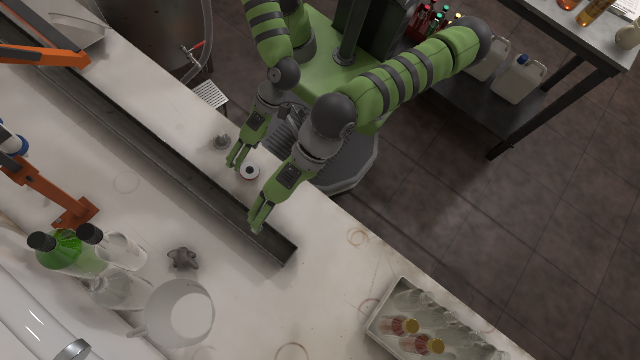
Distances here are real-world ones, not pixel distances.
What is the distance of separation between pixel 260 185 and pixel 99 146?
0.45 meters

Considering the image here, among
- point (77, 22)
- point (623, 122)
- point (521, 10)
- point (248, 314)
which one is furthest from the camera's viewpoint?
point (623, 122)

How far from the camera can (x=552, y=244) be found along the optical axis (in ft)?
7.13

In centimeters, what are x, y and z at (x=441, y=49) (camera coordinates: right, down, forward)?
(21.6, -23.2, 68.7)

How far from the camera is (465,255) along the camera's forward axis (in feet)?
6.80

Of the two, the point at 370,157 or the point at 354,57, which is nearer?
the point at 354,57

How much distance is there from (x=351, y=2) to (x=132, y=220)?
97.9 centimetres

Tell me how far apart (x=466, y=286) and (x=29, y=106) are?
1976mm

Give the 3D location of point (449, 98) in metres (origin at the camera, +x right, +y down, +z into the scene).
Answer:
(0.719, -0.452, 2.151)

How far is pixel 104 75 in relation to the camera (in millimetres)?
1139

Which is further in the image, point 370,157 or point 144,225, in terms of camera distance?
point 370,157

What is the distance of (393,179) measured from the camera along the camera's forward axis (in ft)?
7.11

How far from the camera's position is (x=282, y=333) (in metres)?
0.96

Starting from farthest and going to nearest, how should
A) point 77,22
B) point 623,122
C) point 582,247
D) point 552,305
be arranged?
point 623,122, point 582,247, point 552,305, point 77,22

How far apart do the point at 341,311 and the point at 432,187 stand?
1.35 meters

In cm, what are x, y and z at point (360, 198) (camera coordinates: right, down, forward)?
(21.9, 10.0, 209.7)

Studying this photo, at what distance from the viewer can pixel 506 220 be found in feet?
7.17

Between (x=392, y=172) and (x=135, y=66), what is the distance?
4.700 feet

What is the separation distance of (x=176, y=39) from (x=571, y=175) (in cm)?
233.2

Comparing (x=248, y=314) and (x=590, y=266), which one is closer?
(x=248, y=314)

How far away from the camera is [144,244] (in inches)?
38.95

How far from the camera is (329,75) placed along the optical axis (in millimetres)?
1386

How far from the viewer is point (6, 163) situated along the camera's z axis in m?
0.68
